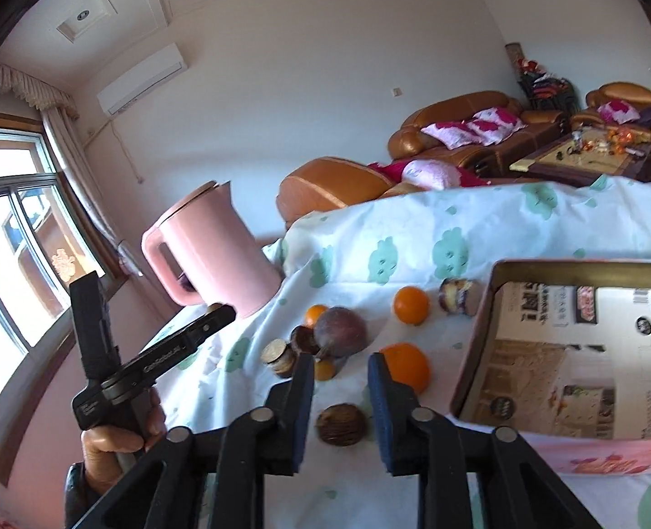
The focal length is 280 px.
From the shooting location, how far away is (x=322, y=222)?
0.442 metres

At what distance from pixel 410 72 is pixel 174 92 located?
91.68 inches

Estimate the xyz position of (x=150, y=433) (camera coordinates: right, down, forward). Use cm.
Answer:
(-14.9, 13.6, 16.7)

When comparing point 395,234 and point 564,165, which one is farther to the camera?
point 564,165

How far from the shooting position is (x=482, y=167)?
178.3 centimetres

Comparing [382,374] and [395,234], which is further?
[395,234]

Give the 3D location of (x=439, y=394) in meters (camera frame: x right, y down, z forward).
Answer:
(0.085, 0.096, 0.180)

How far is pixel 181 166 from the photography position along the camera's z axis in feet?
6.734

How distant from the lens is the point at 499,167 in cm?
180.5

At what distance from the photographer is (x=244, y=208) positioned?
233.1 cm

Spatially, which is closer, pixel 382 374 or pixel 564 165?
pixel 382 374

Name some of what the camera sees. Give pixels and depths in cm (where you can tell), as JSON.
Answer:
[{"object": "open tin box", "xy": [585, 267]}, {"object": "dark brown fruit", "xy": [341, 425], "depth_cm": 16.8}, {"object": "purple round fruit", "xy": [341, 331], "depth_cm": 24.2}]

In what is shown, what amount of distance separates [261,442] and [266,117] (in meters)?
2.533

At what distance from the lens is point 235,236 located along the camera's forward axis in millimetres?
425

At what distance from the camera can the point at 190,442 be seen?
62mm

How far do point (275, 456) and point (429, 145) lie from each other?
2.559 meters

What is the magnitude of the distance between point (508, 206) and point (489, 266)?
0.072 metres

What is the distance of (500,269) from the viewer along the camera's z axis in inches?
7.99
